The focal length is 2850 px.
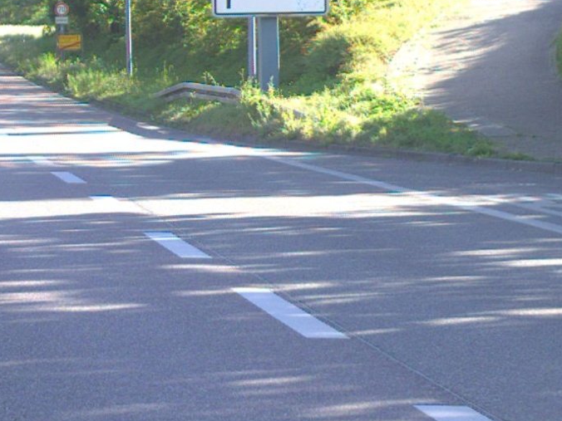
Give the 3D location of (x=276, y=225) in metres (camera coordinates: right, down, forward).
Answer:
(-0.04, 0.13, 24.51)

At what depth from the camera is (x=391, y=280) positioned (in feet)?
61.8

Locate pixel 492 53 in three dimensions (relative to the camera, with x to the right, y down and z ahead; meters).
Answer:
(3.90, -2.87, 52.49)

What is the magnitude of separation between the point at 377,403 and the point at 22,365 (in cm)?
209

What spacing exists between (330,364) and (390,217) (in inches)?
459

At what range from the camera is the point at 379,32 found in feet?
175

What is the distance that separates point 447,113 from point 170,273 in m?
25.2

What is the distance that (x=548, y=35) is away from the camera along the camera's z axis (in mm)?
53995

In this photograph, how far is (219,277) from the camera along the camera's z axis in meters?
18.9

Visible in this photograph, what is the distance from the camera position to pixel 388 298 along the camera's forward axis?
57.2 feet

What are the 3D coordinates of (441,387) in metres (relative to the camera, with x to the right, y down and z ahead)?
(0.73, 0.80, 13.00)

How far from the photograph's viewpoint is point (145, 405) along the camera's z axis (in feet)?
39.9

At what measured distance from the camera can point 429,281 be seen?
18.9 meters

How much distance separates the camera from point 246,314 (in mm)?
16350

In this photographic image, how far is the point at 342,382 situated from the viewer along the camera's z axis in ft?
43.1
